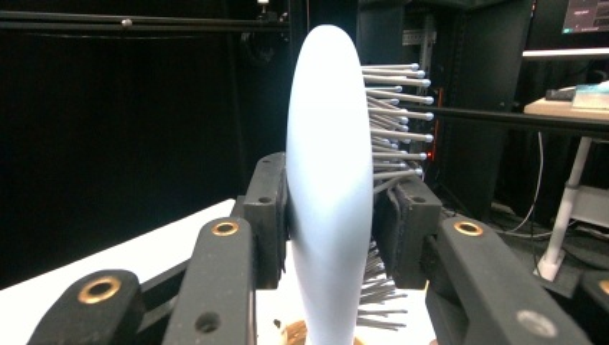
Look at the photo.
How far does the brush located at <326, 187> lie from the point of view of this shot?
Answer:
2.8 inches
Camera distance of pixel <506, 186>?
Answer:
66.5 inches
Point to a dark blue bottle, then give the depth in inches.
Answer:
can't see any dark blue bottle
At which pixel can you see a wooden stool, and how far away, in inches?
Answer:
no wooden stool visible
